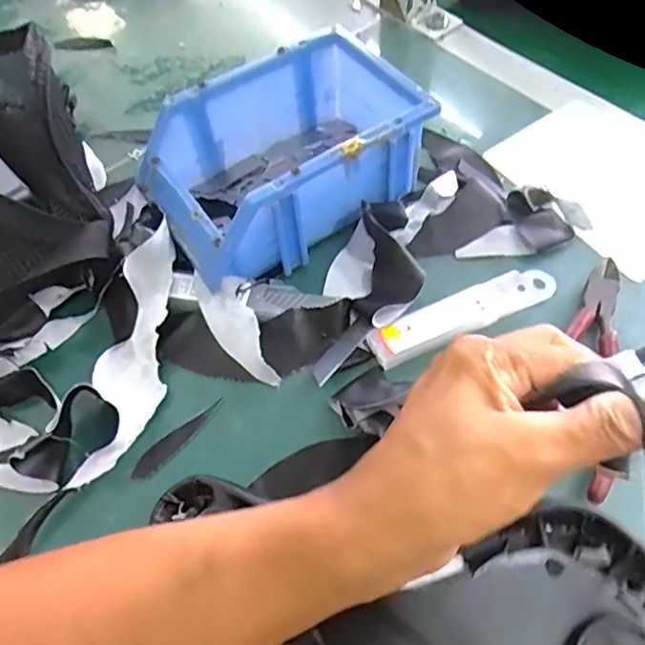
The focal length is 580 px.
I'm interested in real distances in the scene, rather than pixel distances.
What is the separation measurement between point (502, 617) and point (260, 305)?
22.0 cm

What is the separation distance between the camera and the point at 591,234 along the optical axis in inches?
15.50

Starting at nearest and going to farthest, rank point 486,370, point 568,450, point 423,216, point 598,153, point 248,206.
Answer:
point 568,450, point 486,370, point 248,206, point 423,216, point 598,153

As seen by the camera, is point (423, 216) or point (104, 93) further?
point (104, 93)

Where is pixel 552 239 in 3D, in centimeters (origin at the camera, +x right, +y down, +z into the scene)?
(15.5, -5.6, 39.1)

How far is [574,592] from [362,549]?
0.104 meters

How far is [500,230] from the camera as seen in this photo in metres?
0.397

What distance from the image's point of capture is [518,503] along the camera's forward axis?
0.617 feet

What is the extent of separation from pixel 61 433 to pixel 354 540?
0.217 m

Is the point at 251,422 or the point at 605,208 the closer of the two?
the point at 251,422

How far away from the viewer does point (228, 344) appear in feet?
1.186

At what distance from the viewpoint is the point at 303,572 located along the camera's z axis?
0.191m

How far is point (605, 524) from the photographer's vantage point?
0.230m

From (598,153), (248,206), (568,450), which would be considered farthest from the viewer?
(598,153)

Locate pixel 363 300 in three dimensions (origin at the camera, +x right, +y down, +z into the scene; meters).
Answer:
(0.026, -0.014, 0.373)

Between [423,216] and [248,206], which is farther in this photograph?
[423,216]

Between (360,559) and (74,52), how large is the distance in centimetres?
57.6

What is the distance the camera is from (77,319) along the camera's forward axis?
380mm

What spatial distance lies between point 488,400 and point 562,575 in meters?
0.091

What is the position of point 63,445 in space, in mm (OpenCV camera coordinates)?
(-149, 70, 334)

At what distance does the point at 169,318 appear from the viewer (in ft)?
1.226

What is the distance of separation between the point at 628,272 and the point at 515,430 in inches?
9.37

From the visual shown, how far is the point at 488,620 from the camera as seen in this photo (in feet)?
0.766
